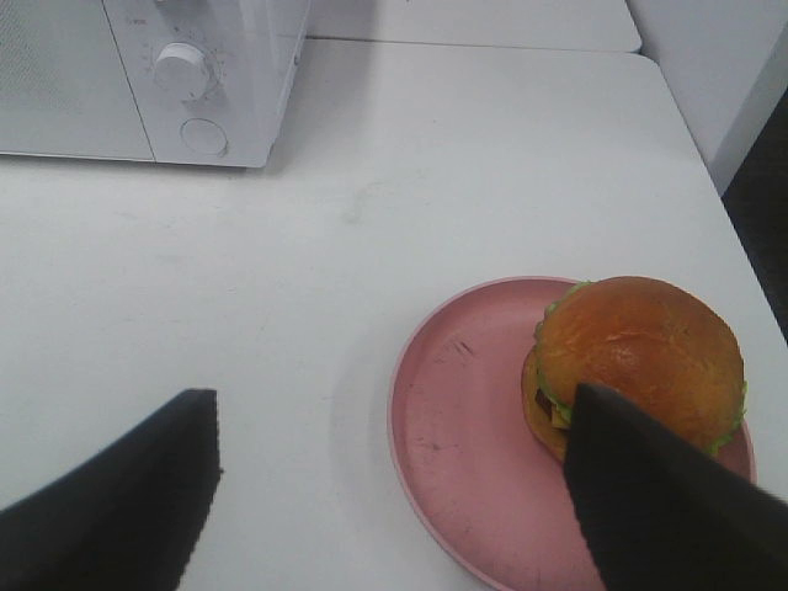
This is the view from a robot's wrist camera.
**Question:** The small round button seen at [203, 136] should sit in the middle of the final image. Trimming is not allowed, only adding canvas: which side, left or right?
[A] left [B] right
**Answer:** A

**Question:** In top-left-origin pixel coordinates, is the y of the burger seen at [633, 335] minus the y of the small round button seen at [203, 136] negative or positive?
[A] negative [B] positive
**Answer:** B

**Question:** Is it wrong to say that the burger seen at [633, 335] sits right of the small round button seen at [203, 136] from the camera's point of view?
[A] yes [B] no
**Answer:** B

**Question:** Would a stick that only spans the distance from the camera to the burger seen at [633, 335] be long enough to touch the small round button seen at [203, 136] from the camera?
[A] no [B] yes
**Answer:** A

